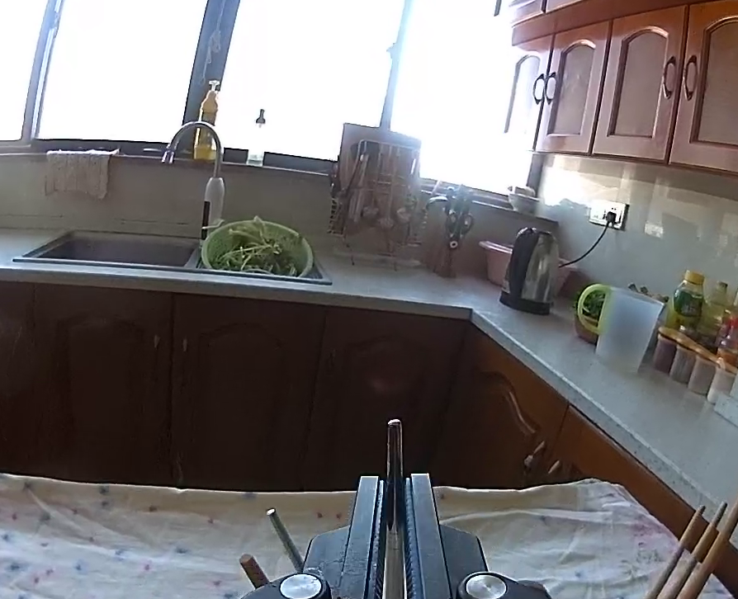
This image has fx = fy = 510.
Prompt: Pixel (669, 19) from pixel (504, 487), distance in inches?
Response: 46.5 in.

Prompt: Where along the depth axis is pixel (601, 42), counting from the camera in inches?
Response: 47.7 in.

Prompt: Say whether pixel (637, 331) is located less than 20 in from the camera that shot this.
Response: No.

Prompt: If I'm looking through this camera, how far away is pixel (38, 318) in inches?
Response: 40.1 in.

